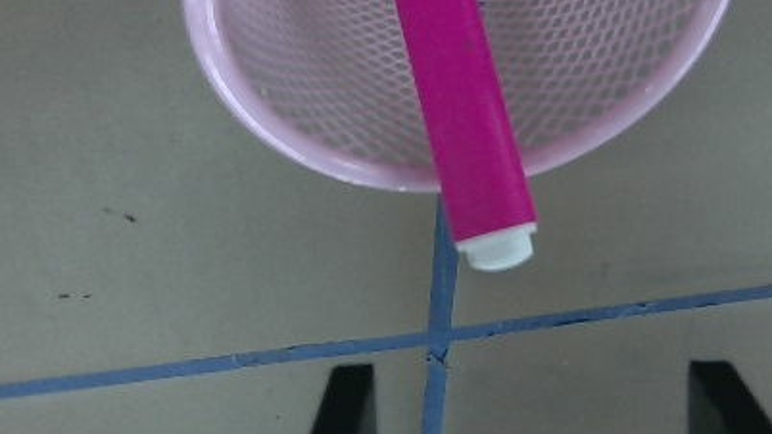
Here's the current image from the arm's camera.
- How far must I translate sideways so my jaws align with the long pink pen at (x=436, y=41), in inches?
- Left 0.6 inches
